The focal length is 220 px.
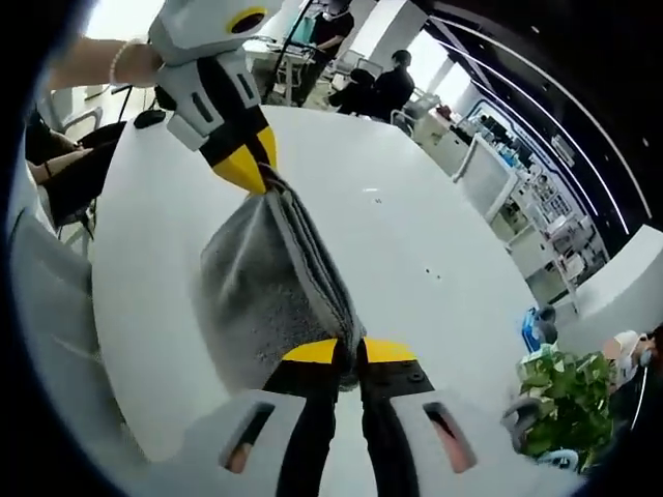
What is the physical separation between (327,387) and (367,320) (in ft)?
0.844

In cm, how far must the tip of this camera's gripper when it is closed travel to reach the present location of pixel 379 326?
20.2

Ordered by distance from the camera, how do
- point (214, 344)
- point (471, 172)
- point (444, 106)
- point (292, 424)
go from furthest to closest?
1. point (444, 106)
2. point (471, 172)
3. point (214, 344)
4. point (292, 424)

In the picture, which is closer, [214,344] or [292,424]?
[292,424]

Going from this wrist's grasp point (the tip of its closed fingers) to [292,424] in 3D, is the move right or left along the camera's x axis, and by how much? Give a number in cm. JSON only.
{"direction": "left", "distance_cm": 2.5}

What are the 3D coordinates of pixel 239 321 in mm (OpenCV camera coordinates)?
(-114, 87, 211)

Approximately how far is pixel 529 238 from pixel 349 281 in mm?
2479

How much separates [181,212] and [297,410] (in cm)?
33.9

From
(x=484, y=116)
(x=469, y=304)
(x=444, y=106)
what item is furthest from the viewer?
(x=484, y=116)

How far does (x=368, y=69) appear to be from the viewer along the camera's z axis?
7.342 feet

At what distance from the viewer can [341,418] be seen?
0.206 metres

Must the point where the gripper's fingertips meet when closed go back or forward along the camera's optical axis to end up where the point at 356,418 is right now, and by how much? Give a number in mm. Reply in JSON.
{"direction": "forward", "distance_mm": 85}

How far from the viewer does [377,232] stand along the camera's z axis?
43.7 cm

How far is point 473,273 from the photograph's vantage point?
52.0 cm

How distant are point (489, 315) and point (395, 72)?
2.260m

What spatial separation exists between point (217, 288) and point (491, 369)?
54.9 centimetres

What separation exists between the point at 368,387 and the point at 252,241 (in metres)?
0.147

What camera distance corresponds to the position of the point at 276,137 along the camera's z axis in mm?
495

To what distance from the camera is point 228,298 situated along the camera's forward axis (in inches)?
8.39

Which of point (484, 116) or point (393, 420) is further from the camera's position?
point (484, 116)

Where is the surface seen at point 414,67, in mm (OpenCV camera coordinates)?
(1773, -4360, 3961)

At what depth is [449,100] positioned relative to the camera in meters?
4.913

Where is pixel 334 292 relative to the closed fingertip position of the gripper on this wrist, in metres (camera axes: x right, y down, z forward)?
(-0.017, -0.024, 0.007)

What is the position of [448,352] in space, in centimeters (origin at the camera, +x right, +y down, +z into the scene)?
(19.1, 20.2, 33.2)

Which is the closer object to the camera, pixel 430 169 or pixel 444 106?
pixel 430 169

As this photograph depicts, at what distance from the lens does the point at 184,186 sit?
0.297 m

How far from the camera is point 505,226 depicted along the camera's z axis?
3508 mm
